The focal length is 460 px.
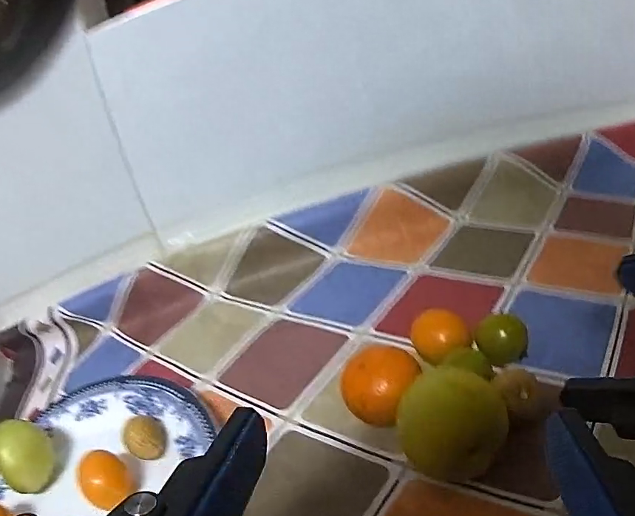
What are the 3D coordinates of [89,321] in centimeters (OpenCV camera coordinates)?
(-21.2, 5.2, 37.8)

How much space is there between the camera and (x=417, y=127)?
1.284 ft

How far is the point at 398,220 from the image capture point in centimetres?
38.0

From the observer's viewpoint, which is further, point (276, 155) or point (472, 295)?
point (276, 155)

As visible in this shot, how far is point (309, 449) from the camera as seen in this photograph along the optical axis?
0.22 metres

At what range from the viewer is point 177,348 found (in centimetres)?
33.6

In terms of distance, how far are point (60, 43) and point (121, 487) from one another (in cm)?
32.7

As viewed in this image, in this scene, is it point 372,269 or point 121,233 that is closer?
point 372,269

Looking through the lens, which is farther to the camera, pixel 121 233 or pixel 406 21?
pixel 121 233

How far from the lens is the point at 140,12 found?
1.007 ft

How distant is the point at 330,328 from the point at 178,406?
4.46 inches

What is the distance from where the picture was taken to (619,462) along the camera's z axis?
0.229ft

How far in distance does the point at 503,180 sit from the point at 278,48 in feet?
0.74

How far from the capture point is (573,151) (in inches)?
15.02

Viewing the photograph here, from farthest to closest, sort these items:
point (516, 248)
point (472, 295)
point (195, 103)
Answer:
point (195, 103)
point (516, 248)
point (472, 295)

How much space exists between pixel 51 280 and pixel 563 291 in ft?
1.44

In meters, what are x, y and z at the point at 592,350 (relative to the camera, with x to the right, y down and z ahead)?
(0.153, 0.051, 0.217)

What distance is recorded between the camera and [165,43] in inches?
12.71

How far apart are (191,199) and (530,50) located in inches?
13.44

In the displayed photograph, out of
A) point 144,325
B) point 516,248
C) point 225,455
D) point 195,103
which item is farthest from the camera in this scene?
point 144,325

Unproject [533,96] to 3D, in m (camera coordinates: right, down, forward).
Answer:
(0.205, -0.165, 0.392)

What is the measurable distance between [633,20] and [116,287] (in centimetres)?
58.9

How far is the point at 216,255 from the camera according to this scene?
37.9 centimetres
